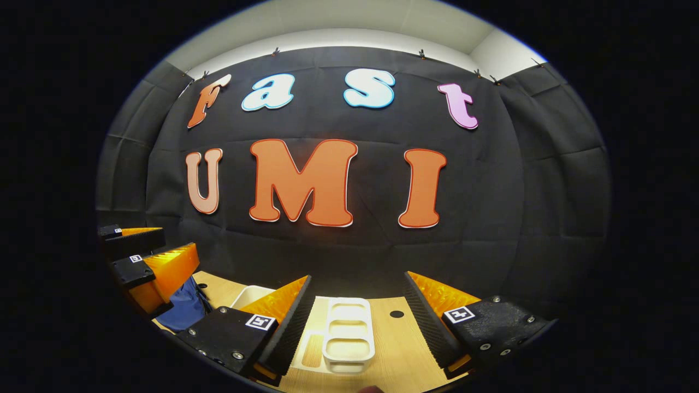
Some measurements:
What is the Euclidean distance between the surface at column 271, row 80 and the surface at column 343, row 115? approximately 393 millimetres
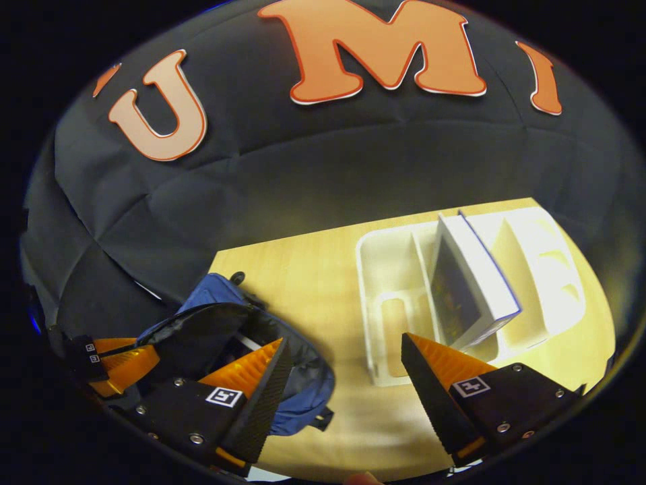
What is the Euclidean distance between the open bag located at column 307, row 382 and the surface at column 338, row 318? approximately 164 millimetres
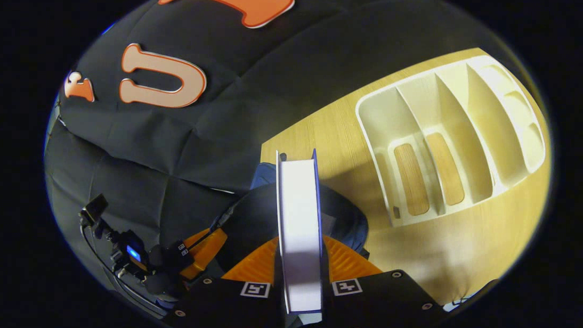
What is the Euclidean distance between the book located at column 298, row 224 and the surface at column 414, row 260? approximately 347 millimetres
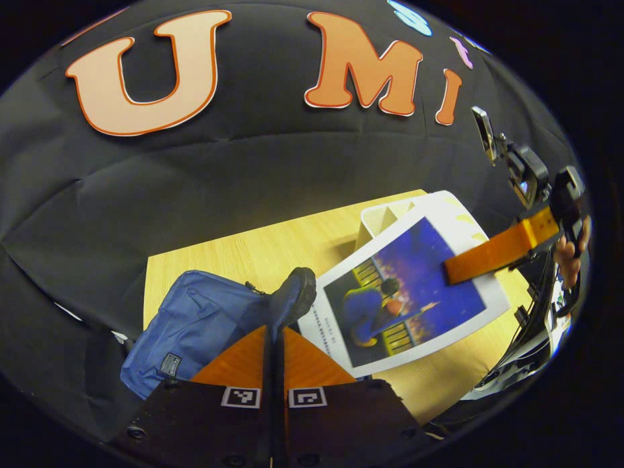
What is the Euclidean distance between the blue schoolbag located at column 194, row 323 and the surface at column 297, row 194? approximately 454 millimetres
